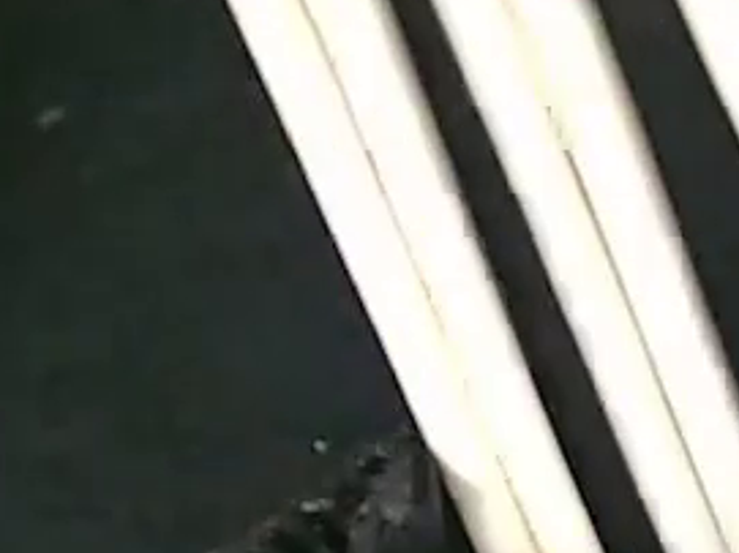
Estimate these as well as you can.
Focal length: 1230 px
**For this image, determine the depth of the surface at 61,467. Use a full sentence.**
The camera is separated from the surface at 61,467 by 12.7 centimetres.

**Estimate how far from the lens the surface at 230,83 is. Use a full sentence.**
From where the picture was taken, the surface at 230,83 is about 11.6 centimetres away.

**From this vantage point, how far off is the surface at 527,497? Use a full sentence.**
Relative to the camera, the surface at 527,497 sits at a depth of 12.1 centimetres.

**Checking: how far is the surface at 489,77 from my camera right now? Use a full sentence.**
As far as I can tell, the surface at 489,77 is 11.3 centimetres from the camera.

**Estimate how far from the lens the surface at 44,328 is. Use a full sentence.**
Along the camera's viewing axis, the surface at 44,328 is 12.3 centimetres out.

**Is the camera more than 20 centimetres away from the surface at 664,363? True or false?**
false

